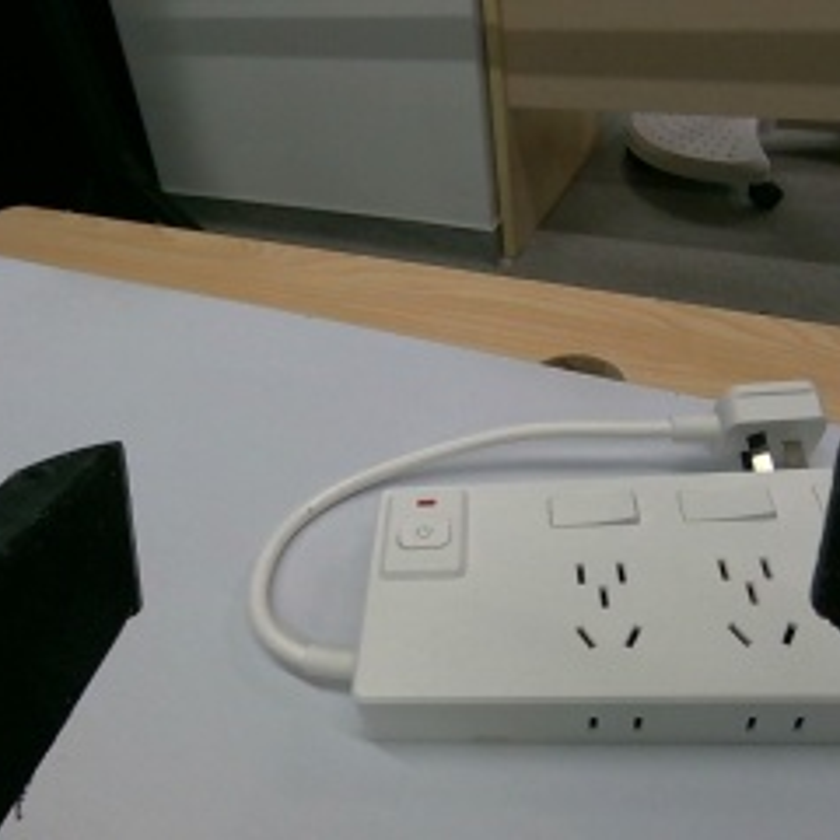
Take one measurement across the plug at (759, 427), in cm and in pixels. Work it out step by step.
Physical size ≈ 3.6 cm
Opposite edges: (722, 427), (824, 427)
Size in the image = 824 − 722 = 102 px
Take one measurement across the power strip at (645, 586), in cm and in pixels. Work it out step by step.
Physical size ≈ 8.8 cm
Opposite edges: (645, 477), (645, 740)
Size in the image = 740 − 477 = 263 px
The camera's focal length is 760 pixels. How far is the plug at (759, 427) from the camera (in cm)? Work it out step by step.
Distance = focal length × physical size / size in the image = 760 × 3.6 / 102 = 26.8 cm
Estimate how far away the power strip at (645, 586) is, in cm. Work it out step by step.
Distance = focal length × physical size / size in the image = 760 × 8.8 / 263 = 25.4 cm
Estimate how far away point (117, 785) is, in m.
0.240
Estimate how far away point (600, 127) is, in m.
1.970
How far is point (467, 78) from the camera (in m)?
1.426
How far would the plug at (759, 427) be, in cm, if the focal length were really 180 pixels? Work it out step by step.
Distance = focal length × physical size / size in the image = 180 × 3.6 / 102 = 6.4 cm
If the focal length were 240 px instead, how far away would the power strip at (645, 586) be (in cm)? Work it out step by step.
Distance = focal length × physical size / size in the image = 240 × 8.8 / 263 = 8.0 cm
